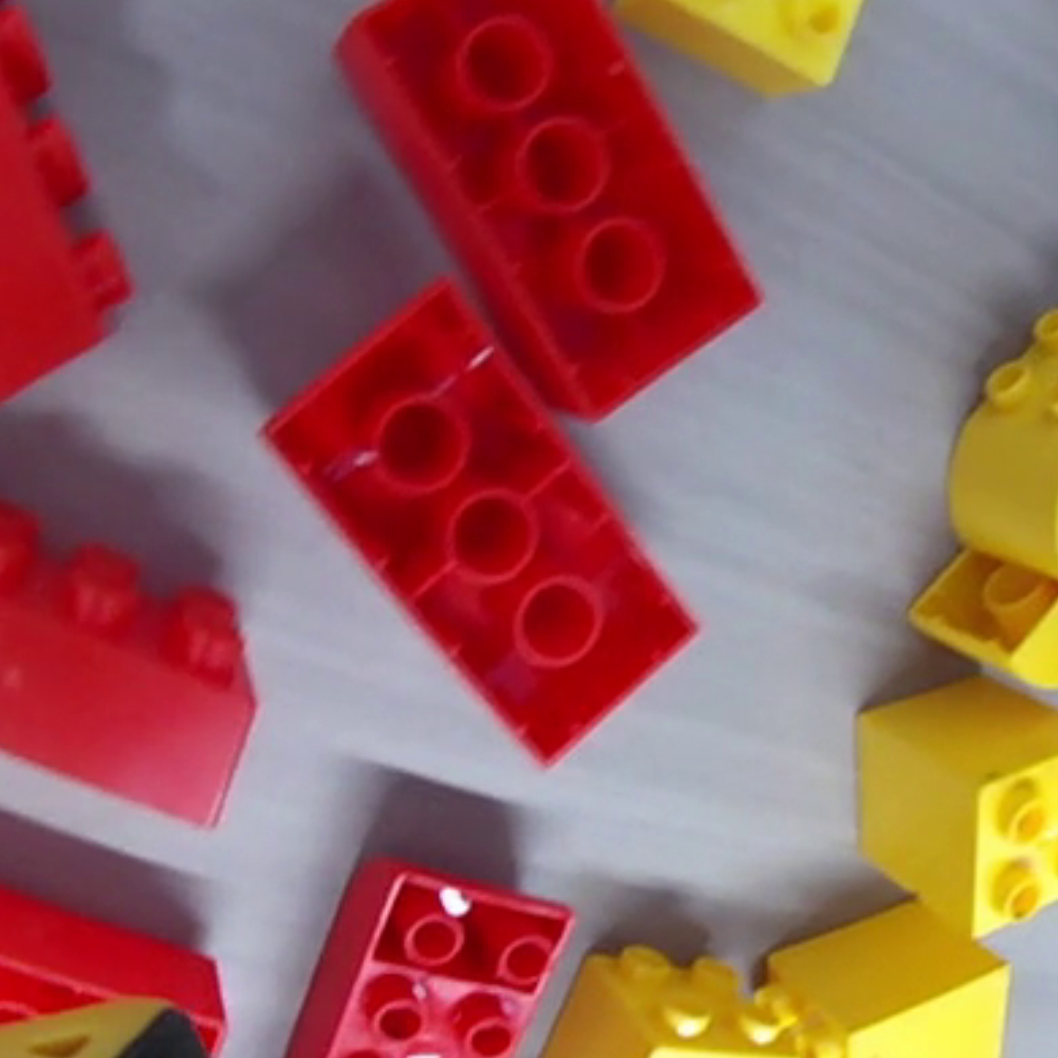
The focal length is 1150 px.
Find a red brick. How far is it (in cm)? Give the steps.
Position in the image: (489, 511)
Opposite edges: (400, 600), (576, 456)
Size in pixels = √((576 − 400)² + (600 − 456)²) = 227 px
Real size ≈ 3.1 cm
Distance from the camera = focal length × real size ÷ size in pixels = 1150 × 3.1 ÷ 227 = 15.7 cm
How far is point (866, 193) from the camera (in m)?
0.193
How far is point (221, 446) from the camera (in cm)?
15.6
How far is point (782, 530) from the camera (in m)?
0.200
